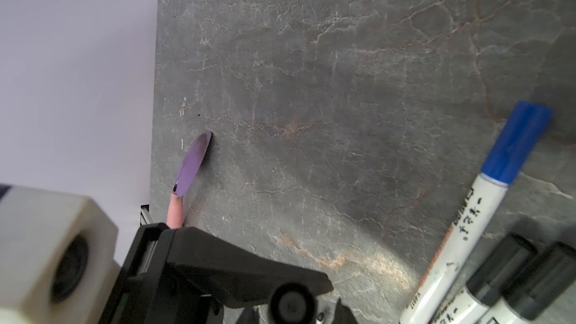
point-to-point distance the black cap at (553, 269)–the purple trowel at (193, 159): 36.3 cm
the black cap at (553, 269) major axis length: 3.5 cm
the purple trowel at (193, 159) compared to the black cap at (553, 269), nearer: the black cap
